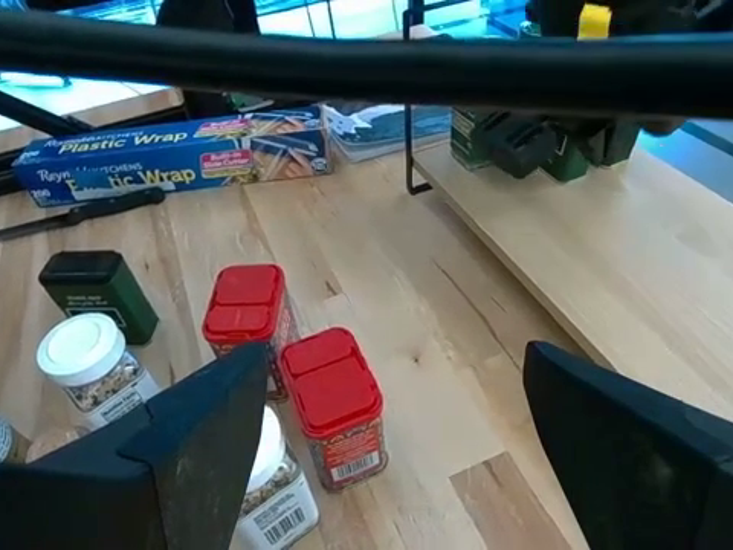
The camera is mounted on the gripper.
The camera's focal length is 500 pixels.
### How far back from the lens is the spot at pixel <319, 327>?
410 mm from the camera.

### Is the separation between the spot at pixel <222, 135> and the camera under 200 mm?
no

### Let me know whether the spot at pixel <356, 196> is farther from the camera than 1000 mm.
no

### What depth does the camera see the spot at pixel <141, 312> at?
It's 399 mm away.

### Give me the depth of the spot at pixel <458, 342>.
Roughly 389 mm from the viewpoint.

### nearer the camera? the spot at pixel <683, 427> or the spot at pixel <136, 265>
Looks like the spot at pixel <683, 427>.

